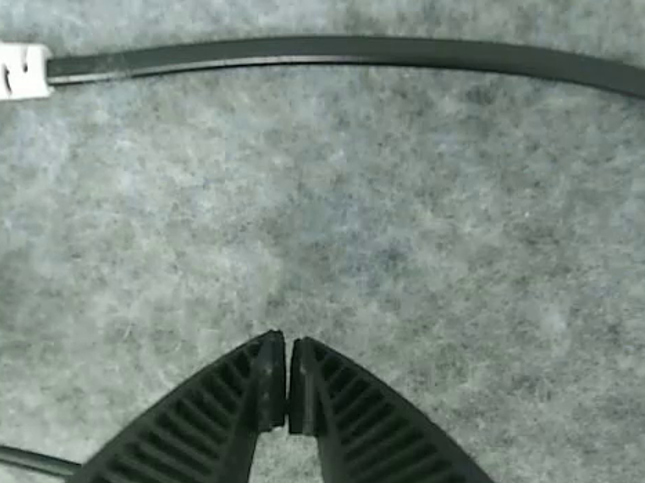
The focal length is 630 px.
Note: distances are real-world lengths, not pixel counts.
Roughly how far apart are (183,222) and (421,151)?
51 mm

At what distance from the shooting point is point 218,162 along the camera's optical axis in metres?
0.13

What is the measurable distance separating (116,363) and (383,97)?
3.14 inches

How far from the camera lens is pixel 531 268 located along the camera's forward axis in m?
0.13

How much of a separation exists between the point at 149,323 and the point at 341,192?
1.96 inches

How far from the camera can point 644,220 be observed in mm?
131

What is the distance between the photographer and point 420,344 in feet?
0.44

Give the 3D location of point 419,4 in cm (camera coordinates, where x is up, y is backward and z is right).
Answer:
(4.6, -12.2, 1.9)

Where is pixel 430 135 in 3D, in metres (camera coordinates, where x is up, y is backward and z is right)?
(0.021, -0.127, 0.022)

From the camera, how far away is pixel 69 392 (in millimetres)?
137

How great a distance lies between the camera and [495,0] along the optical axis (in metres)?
0.12

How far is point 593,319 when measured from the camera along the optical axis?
0.443 ft

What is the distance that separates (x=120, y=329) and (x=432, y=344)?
0.220 ft

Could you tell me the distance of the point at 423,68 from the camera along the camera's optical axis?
12.4cm

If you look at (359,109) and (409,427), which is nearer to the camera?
(409,427)

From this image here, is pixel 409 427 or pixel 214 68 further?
pixel 214 68

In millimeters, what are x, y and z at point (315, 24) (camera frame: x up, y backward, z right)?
(42, -122, -1)

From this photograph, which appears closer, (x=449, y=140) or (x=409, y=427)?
(x=409, y=427)

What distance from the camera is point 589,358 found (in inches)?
5.38

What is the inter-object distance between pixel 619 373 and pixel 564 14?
0.08 metres

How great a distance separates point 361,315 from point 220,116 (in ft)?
0.17
